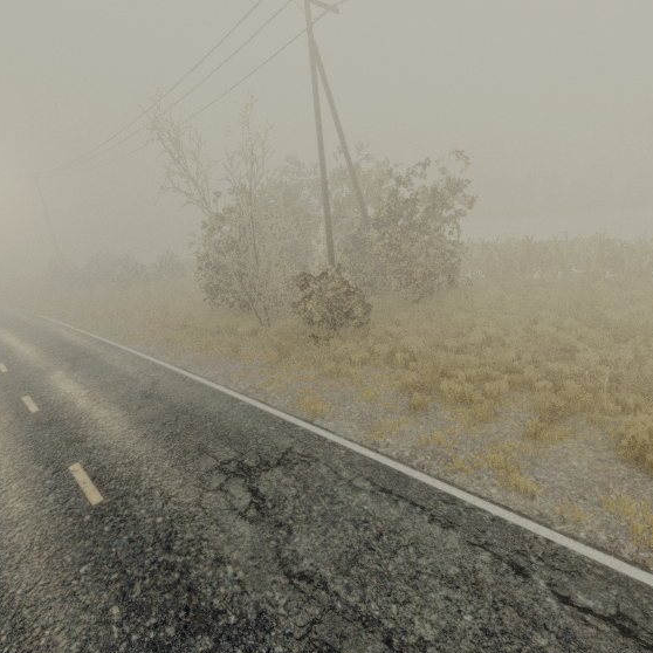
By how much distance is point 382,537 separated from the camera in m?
5.13

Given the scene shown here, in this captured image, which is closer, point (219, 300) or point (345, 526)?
point (345, 526)

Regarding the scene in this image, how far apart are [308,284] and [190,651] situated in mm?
9641

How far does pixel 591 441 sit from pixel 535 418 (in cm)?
90

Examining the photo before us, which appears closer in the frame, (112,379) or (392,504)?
(392,504)

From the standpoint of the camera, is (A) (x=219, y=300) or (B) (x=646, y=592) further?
(A) (x=219, y=300)

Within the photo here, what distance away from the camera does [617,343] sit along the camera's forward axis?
365 inches

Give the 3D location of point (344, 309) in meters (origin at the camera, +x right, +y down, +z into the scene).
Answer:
(0.63, -0.61, 12.89)

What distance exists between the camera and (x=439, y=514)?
5375mm

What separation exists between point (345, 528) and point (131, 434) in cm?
574

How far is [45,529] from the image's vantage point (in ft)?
20.5

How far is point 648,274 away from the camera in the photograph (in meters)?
14.1

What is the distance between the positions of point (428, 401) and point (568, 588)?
4.34 meters

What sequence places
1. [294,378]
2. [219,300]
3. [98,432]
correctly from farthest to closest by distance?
1. [219,300]
2. [294,378]
3. [98,432]

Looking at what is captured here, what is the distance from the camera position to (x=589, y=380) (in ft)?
27.2

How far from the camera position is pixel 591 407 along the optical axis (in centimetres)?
753

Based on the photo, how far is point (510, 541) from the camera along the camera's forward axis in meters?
4.83

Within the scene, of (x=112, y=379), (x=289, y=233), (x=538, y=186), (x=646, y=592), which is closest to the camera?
(x=646, y=592)

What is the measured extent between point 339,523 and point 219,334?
12.0m

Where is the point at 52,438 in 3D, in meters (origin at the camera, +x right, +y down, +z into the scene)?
(-6.45, 2.60, 9.08)

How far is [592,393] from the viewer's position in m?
8.06
